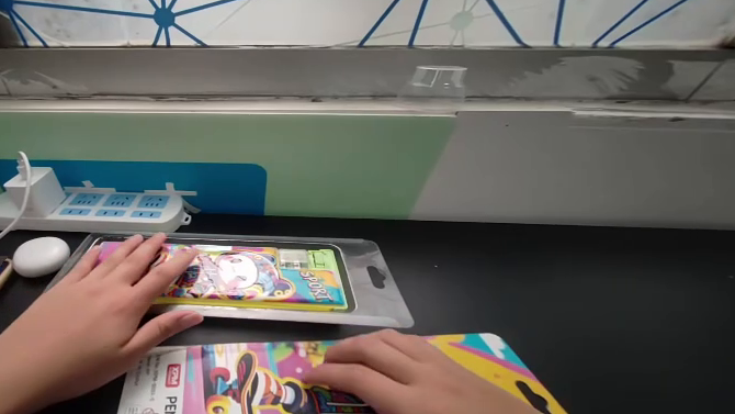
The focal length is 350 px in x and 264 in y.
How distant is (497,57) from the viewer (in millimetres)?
443

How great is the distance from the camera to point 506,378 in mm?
309

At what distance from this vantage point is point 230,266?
0.289 m

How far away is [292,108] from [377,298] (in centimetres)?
25.4

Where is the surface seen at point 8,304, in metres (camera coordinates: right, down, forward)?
(-0.314, 0.124, 0.230)

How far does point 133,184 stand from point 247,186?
146mm

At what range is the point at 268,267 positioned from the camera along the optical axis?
301 millimetres

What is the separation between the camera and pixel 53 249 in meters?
0.261

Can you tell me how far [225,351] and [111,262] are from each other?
13.0 cm

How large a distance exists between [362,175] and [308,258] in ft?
0.509

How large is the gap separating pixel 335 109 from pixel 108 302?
0.319 metres

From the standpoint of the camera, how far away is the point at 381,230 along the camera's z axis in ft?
1.516

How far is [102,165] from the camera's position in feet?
1.097

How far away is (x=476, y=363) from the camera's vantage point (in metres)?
0.315

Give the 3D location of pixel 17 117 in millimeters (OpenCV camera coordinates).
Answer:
(-370, -131, 269)

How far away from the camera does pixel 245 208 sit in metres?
0.428

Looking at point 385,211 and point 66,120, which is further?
point 385,211

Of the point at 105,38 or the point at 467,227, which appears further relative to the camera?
the point at 467,227

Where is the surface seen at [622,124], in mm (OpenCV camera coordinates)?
(235, -111, 461)

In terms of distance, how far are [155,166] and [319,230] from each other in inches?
9.03

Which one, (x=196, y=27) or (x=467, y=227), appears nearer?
(x=196, y=27)
